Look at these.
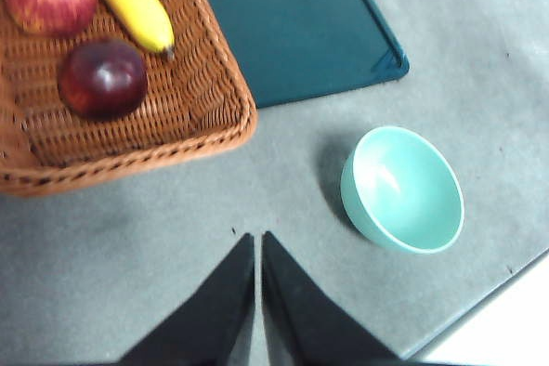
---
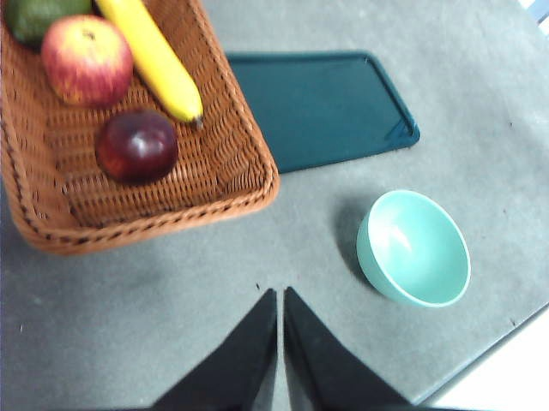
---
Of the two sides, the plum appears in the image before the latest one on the left.
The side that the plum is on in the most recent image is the left.
